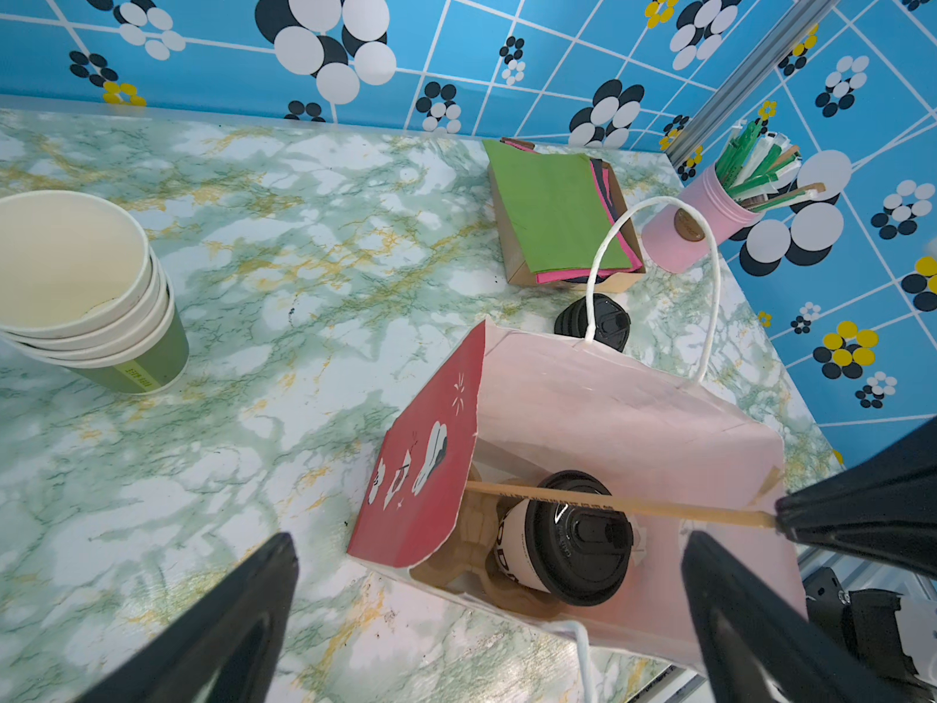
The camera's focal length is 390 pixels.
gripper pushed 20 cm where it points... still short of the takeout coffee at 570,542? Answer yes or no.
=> no
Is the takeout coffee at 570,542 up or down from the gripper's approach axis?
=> It's down in the gripper's frame.
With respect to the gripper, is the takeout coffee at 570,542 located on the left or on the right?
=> Should be right.
